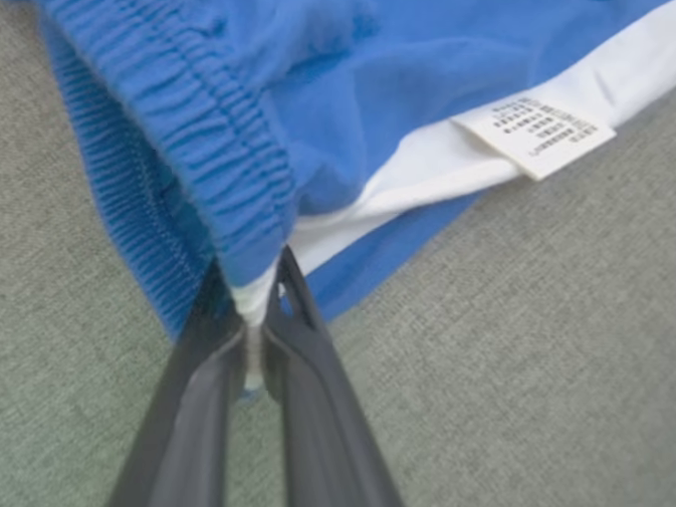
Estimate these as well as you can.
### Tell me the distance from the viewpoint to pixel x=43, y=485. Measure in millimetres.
Its depth is about 101 mm.

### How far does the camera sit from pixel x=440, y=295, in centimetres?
It's roughly 14 cm from the lens.

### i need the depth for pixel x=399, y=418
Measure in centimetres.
Somewhere near 13 cm.

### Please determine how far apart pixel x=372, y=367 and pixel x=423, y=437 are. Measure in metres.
Around 0.02 m.

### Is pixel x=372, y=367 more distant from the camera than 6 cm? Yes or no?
Yes

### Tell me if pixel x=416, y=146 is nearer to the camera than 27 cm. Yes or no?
Yes

